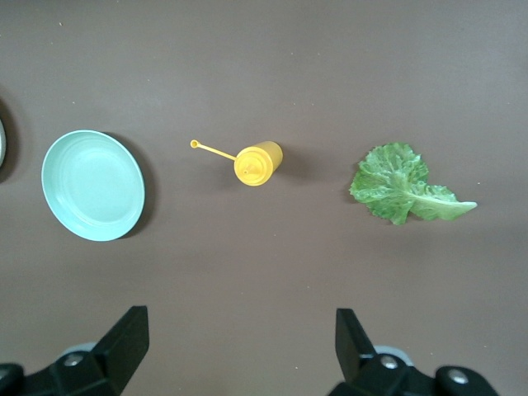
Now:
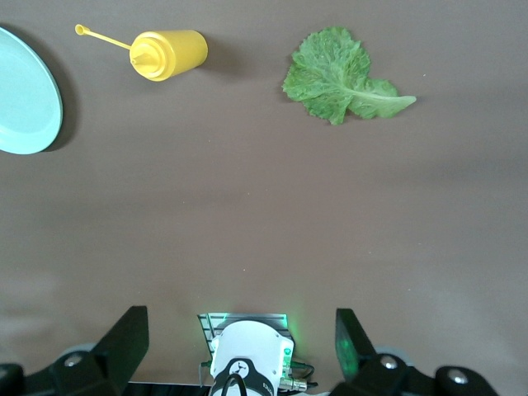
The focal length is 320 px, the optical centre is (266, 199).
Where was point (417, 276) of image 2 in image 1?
hidden
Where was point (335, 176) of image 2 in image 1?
[395, 272]
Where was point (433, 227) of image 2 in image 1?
[500, 329]
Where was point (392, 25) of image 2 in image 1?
[447, 141]
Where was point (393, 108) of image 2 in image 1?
[454, 212]
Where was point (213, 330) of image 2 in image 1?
out of view
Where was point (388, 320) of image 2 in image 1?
out of view
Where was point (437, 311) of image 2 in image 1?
out of view
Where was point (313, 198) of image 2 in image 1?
[373, 294]
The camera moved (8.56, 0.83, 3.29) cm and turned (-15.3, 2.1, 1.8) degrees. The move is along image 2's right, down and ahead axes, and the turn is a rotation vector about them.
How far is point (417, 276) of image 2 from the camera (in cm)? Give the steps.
In image 1: hidden, so can't triangulate
Depth ≈ 59.4 cm
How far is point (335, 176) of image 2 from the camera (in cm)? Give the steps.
In image 1: (395, 272)
Lens distortion: small
Without the rotation = (395, 272) rotated by (15.3, -2.1, -1.8) degrees = (380, 181)
Disparity in x = 380 - 335 = 45 px
Pixels from centre = 380 - 266 = 114 px
Depth = (focal length * move right - pixels from centre * move ahead) / disparity = (320 * 8.56 - 114 * 3.29) / 45 = (2739.2 - 375.06) / 45 = 2364.14 / 45 = 52.5 cm
